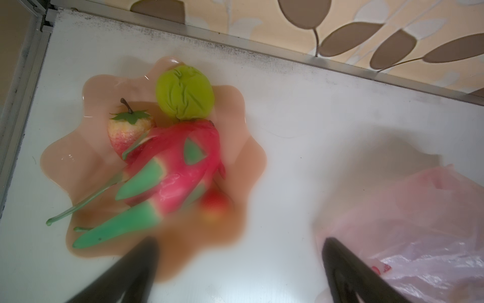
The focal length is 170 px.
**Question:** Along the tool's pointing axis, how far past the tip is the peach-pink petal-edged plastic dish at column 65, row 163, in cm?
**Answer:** 10.8 cm

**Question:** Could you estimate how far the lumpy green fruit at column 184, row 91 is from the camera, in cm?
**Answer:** 19.1 cm

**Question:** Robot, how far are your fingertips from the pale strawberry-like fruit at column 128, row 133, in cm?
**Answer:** 18.4 cm

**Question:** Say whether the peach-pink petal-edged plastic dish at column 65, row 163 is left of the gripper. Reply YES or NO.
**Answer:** YES

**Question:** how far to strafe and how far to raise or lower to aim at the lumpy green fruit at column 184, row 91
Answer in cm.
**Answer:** left: 6.1 cm, up: 5.8 cm

